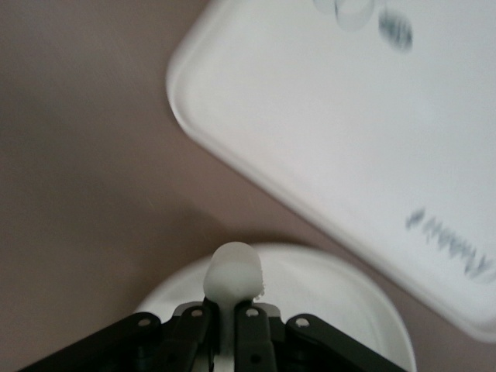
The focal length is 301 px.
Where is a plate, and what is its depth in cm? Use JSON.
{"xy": [349, 298], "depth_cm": 20.2}
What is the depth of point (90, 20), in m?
0.183
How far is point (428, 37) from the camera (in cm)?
20.4
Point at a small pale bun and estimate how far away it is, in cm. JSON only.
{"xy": [232, 271], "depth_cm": 12.2}
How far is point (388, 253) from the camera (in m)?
0.213
